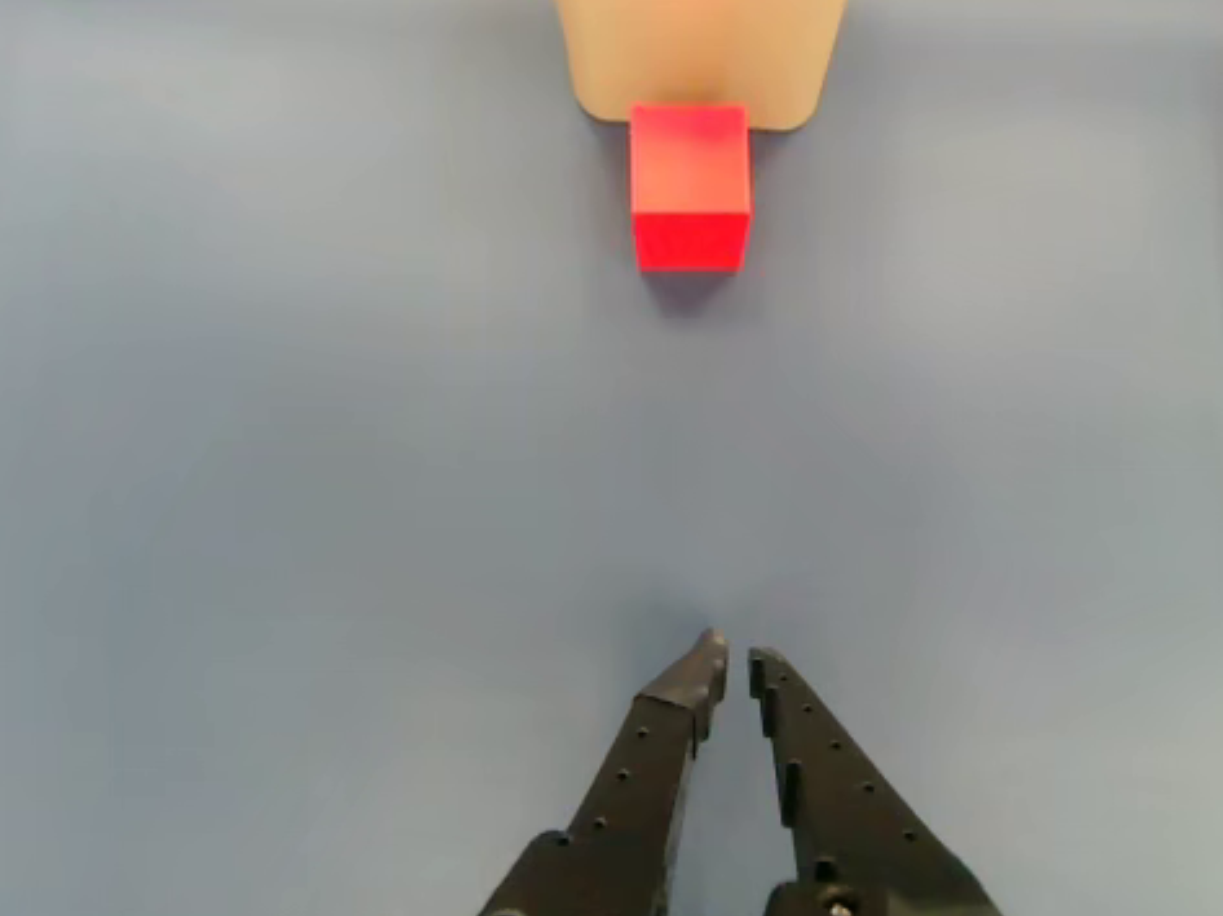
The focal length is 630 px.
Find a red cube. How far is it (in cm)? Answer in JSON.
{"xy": [694, 187], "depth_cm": 16.2}
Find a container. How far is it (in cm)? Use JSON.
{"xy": [704, 1], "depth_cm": 15.6}
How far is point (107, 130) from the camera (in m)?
0.18
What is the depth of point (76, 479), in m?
0.17
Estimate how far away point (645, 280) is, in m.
0.18
